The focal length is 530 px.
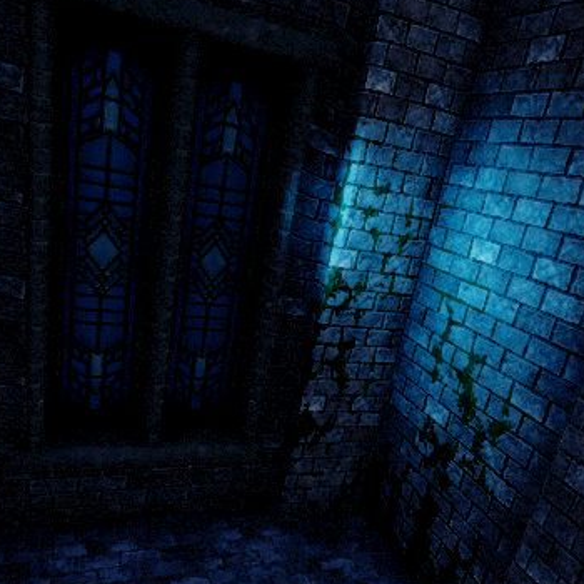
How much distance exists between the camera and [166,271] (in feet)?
15.1

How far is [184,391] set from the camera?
18.0 ft

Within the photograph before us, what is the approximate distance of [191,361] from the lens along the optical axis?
5413 mm

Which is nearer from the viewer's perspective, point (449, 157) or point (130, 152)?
point (130, 152)

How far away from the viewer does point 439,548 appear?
4.72 metres

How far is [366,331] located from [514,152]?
2014 mm

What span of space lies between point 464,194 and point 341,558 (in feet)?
12.3

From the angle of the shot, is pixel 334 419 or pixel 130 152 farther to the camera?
pixel 334 419

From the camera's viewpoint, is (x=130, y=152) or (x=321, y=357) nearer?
(x=130, y=152)

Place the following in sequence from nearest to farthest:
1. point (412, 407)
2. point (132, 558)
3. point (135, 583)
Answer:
point (135, 583), point (132, 558), point (412, 407)

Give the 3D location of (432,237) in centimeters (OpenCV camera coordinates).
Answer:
(140, -50, 537)

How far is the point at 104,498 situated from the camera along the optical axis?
508 centimetres

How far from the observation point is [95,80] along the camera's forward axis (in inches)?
178

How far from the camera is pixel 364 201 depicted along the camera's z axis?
491 centimetres

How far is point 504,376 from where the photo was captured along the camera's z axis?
14.0ft

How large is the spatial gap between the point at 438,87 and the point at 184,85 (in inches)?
84.8

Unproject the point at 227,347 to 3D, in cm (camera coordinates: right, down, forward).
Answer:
(-66, 61, 552)

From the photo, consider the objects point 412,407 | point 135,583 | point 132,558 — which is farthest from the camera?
point 412,407

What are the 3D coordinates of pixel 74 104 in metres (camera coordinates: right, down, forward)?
(-1.72, -1.45, 4.50)

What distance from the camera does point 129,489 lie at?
5.16m

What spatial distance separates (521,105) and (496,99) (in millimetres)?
332

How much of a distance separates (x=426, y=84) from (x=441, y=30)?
16.0 inches

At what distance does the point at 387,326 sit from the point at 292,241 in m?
1.29
